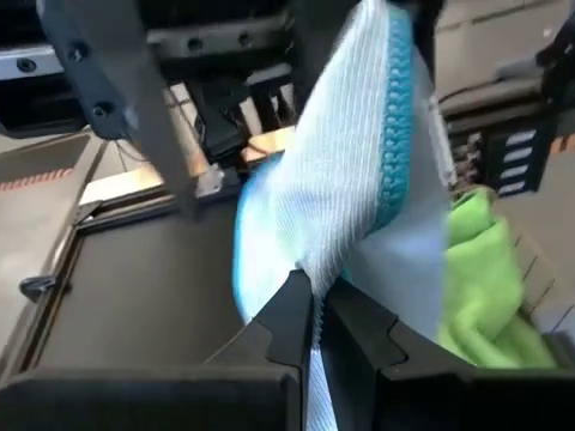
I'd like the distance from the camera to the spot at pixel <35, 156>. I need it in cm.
Estimated at 317 cm.
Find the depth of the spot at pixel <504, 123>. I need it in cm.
About 70 cm.
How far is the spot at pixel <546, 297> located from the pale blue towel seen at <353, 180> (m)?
Just about 0.39 m.
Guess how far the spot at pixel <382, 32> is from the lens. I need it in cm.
9 cm or so.
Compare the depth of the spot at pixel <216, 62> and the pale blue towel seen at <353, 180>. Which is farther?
The spot at pixel <216, 62> lies farther out.
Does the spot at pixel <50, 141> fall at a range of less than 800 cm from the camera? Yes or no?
Yes.
